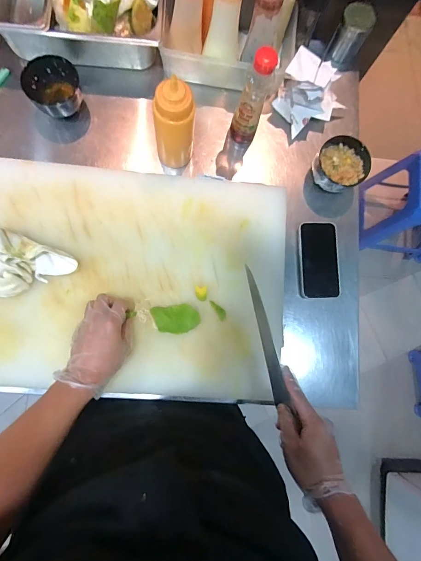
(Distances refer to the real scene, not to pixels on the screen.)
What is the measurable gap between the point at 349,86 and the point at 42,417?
2.625ft

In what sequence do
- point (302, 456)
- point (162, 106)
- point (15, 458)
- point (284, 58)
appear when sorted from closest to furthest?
point (15, 458)
point (302, 456)
point (162, 106)
point (284, 58)

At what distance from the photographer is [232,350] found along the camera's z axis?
1.817 feet

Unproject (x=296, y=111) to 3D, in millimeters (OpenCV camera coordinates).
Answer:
(167, -328, 621)

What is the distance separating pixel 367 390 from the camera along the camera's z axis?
4.848 ft

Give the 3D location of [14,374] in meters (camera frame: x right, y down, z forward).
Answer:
(-0.320, 0.154, 0.523)

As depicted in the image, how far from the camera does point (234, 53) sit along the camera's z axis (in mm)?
590

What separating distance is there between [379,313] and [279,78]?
46.07 inches

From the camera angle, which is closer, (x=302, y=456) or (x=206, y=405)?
(x=302, y=456)

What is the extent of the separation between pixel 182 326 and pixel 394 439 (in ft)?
4.50

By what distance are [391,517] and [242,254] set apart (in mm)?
1167

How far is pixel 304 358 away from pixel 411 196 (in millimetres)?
879

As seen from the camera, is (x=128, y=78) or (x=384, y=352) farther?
(x=384, y=352)

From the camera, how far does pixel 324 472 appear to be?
1.351 ft

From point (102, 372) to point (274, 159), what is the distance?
20.25 inches

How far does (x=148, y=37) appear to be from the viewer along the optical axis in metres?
0.56

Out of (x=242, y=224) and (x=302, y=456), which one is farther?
(x=242, y=224)

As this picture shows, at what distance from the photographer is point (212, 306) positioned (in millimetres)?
567

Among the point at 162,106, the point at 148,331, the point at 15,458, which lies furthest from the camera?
the point at 148,331

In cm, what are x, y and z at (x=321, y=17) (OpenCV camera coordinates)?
(20.6, -49.0, 59.7)

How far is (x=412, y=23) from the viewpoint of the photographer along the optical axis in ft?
5.58

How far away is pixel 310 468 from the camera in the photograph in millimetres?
421

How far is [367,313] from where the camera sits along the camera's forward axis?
147.6cm
